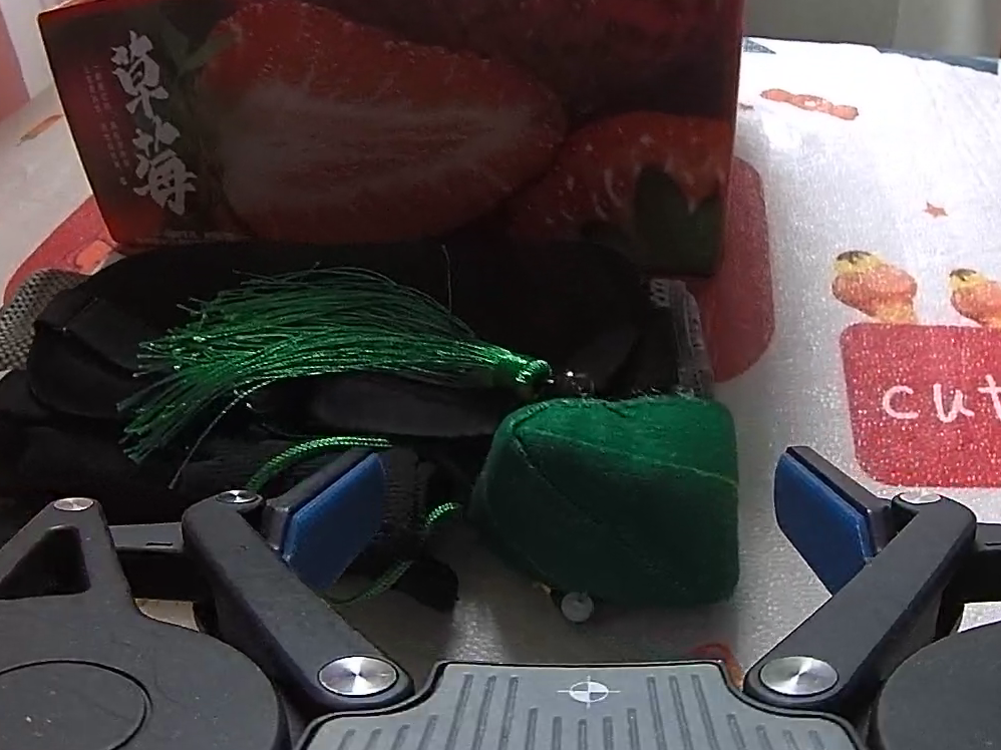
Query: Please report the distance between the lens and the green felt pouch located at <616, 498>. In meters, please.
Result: The depth is 0.167 meters.
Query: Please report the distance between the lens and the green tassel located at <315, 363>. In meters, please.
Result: The depth is 0.206 meters.
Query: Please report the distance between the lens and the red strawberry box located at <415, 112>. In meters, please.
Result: The depth is 0.267 meters.
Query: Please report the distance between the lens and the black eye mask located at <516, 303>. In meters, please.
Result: The depth is 0.233 meters.
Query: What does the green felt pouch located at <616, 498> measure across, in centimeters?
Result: 6.4 centimeters, roughly.
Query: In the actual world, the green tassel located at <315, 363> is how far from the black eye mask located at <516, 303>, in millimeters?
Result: I'd say 65 millimeters.
